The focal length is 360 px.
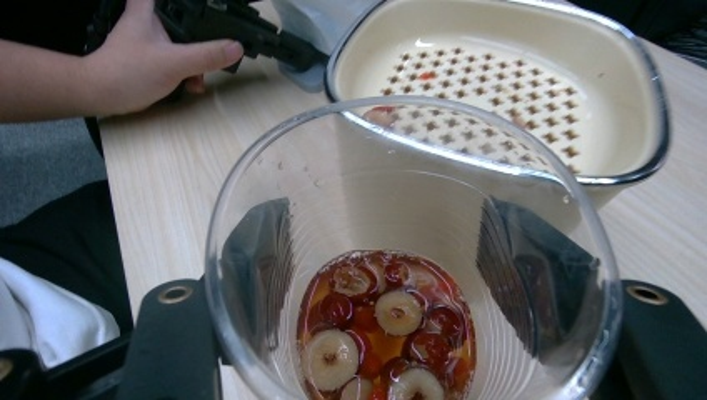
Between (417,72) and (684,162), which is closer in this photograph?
(417,72)

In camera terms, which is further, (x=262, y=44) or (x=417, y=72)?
(x=262, y=44)

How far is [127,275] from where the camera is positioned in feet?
0.783

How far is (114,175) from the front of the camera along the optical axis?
29.2 cm

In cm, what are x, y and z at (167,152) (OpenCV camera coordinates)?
(-15.9, -4.0, 31.0)

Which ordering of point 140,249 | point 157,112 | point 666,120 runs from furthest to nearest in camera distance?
point 157,112
point 140,249
point 666,120

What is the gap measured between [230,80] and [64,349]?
0.882 feet

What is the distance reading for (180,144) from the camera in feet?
1.036

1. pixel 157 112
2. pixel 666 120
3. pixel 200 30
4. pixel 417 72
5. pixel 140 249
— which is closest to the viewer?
pixel 666 120

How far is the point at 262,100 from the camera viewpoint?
0.356 m

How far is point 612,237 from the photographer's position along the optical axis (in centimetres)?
26.4

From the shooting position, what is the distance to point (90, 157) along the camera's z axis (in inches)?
45.24

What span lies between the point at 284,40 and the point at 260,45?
0.086ft

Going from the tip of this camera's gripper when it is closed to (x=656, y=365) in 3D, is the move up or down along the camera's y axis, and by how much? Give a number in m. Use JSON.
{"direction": "down", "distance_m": 0.018}

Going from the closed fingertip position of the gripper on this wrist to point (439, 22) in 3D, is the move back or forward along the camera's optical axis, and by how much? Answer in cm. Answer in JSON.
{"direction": "forward", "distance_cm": 11.0}

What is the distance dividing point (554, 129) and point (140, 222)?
0.899 ft

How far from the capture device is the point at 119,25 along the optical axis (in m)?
0.285

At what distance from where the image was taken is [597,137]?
172mm

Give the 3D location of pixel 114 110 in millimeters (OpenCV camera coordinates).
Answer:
(-203, -76, 306)

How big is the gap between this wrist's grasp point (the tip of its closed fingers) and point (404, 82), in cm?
11.6

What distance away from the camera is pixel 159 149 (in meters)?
0.311

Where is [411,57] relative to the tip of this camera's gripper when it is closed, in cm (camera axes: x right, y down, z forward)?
(2.6, -9.2, 10.6)

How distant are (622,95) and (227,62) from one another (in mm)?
276

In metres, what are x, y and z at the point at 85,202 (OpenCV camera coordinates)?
(-0.263, 0.003, 0.354)

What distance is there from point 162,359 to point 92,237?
0.341 metres

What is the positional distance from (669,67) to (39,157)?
5.068ft
